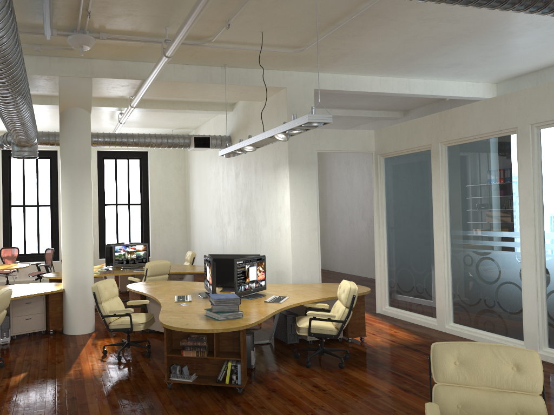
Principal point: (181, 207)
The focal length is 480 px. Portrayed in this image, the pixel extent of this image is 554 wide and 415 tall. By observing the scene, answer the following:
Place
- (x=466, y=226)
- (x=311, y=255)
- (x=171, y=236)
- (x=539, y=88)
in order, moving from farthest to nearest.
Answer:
(x=171, y=236) → (x=311, y=255) → (x=466, y=226) → (x=539, y=88)

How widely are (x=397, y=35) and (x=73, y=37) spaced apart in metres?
4.62

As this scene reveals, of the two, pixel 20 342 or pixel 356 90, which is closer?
pixel 20 342

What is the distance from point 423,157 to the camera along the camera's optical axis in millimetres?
7903

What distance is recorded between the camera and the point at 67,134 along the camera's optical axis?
25.8 ft

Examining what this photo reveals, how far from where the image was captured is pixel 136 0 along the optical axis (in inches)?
222

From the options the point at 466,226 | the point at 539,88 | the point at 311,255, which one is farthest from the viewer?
the point at 311,255

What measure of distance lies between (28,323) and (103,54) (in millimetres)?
4435

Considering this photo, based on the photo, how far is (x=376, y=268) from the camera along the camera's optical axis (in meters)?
8.93

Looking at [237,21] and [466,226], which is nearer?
[237,21]

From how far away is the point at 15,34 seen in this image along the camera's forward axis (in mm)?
4217

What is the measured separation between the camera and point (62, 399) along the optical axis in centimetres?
502

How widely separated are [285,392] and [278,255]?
13.4 ft

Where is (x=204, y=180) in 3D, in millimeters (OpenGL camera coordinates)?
(640, 758, -13307)

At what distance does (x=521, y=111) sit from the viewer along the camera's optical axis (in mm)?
6151

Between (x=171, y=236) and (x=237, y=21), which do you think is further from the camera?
(x=171, y=236)

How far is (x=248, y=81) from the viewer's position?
834 centimetres

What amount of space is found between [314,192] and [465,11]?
3561 millimetres

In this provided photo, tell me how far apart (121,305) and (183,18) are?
4.00 meters

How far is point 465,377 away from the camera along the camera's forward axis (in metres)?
3.06

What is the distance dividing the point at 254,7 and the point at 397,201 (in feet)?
15.0

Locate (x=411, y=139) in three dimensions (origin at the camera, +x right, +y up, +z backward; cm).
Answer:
(386, 115, -805)

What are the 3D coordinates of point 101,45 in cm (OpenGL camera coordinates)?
(-117, 240, -707)
